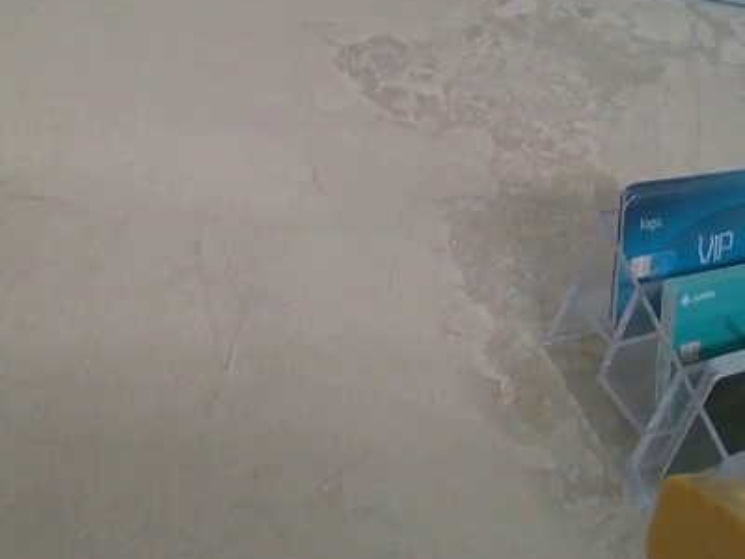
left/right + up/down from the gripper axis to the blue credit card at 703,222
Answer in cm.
Right by 17 centimetres; down by 5 centimetres
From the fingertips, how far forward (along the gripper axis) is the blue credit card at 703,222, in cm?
Roughly 20 centimetres
